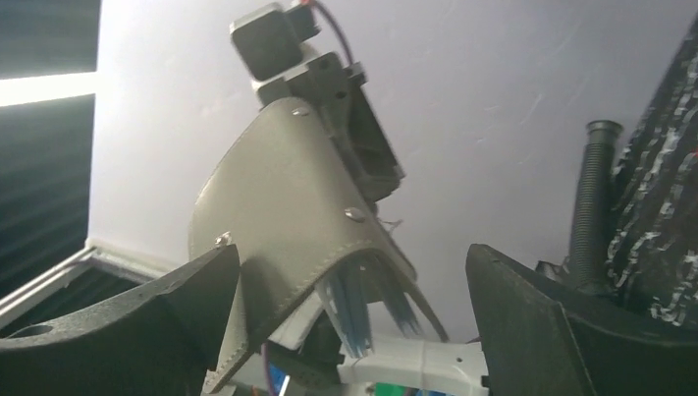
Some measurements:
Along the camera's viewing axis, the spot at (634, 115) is 65.6 centimetres out.
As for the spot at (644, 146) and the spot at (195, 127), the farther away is the spot at (195, 127).
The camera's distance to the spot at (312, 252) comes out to 13.6 centimetres.
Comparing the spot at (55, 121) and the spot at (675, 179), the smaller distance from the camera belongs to the spot at (675, 179).
